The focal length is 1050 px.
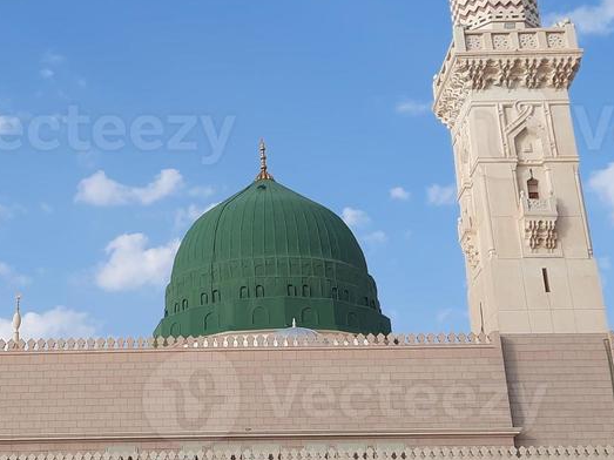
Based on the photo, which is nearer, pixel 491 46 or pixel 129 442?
pixel 129 442

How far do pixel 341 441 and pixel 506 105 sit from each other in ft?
34.4

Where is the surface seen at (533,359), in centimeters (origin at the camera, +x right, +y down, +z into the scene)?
(476, 273, 2347)

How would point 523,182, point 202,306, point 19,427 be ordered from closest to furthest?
point 19,427, point 523,182, point 202,306

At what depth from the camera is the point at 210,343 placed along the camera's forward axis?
74.3 ft

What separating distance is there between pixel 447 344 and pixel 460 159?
7252 mm

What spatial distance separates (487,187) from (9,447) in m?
13.1

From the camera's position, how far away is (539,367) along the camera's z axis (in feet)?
76.9

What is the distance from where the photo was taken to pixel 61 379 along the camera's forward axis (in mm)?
21916

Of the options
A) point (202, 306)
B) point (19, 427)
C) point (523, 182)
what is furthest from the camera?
point (202, 306)

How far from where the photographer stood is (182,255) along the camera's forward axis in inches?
1468

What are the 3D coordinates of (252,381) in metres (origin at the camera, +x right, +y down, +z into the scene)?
(-1.15, 3.15, 22.21)

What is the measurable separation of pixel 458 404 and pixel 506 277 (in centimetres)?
441

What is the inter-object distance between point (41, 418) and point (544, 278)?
483 inches

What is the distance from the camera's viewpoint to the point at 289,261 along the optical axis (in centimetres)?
3488

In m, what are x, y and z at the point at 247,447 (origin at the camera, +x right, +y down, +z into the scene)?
(-1.25, 4.40, 21.69)

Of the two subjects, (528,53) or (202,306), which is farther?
(202,306)

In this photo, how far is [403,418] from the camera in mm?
22433

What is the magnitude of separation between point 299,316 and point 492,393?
11.9 metres

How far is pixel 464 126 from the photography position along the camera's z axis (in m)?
28.3

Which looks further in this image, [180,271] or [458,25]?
[180,271]

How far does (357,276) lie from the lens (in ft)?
119

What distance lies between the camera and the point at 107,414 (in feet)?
71.3
